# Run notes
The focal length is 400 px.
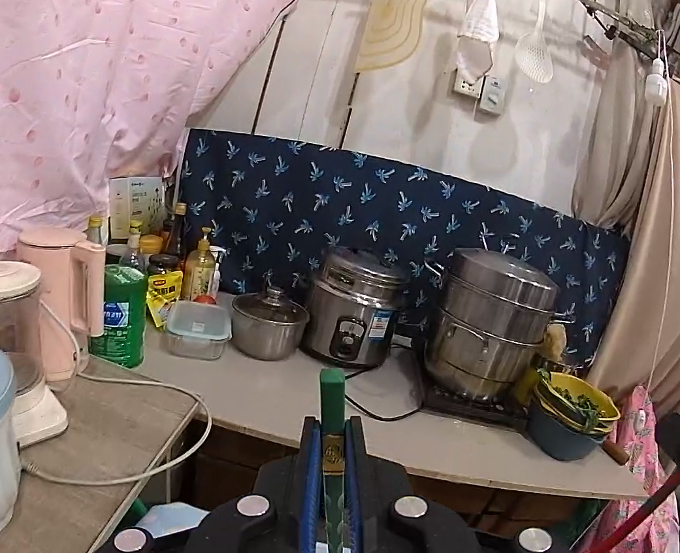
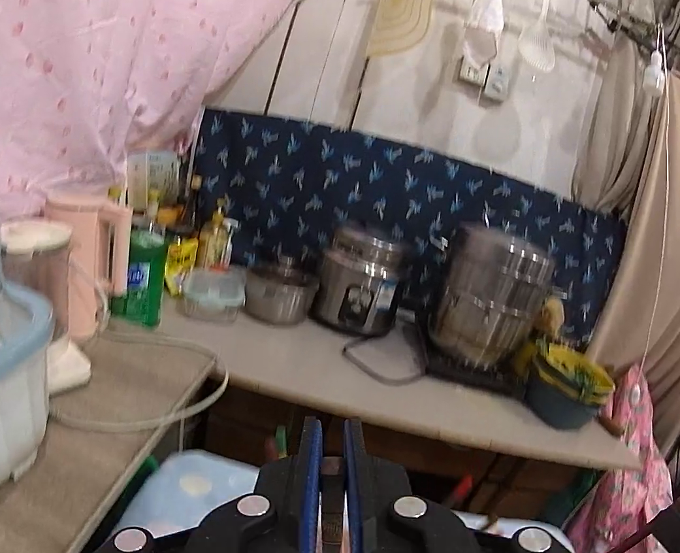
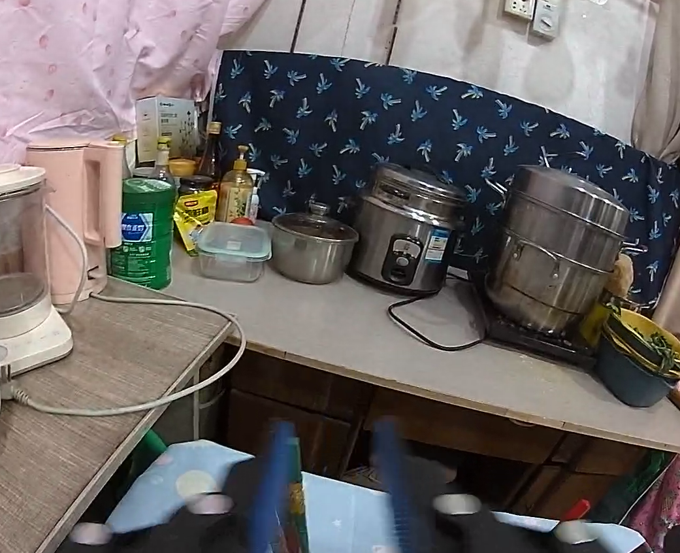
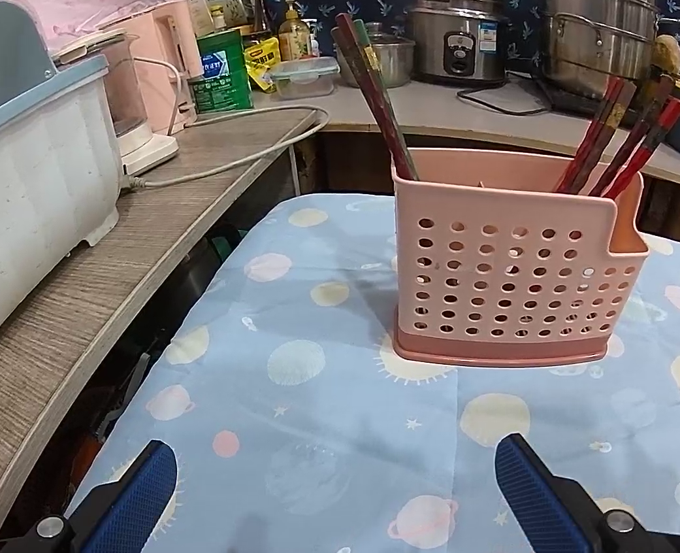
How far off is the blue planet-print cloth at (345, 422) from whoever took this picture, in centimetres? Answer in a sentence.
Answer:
The distance from the camera to the blue planet-print cloth at (345, 422) comes out to 26.3 centimetres.
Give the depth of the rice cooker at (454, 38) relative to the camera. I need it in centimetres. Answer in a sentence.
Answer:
From the lens, the rice cooker at (454, 38) is about 75.9 centimetres away.
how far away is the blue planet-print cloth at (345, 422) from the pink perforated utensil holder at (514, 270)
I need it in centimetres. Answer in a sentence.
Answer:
In the real scene, the pink perforated utensil holder at (514, 270) and the blue planet-print cloth at (345, 422) are separated by 15.2 centimetres, point to point.
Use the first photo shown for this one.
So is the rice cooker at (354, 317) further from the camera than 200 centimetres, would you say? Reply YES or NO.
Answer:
NO
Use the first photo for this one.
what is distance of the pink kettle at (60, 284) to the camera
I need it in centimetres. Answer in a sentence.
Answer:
The camera is separated from the pink kettle at (60, 284) by 52.6 centimetres.
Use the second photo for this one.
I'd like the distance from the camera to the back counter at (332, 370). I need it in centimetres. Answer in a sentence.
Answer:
The picture puts the back counter at (332, 370) at a depth of 83.6 centimetres.
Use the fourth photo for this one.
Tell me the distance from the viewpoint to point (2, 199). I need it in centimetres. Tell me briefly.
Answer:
Point (2, 199) sits 23.0 centimetres from the camera.
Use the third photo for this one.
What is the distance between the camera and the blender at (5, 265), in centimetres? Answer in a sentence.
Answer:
Measured from the camera, the blender at (5, 265) is 36.4 centimetres away.
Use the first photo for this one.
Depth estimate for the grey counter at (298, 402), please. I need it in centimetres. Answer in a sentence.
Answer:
The grey counter at (298, 402) lies at roughly 77.4 centimetres from the camera.
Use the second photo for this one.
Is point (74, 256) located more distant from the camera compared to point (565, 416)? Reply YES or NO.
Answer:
NO
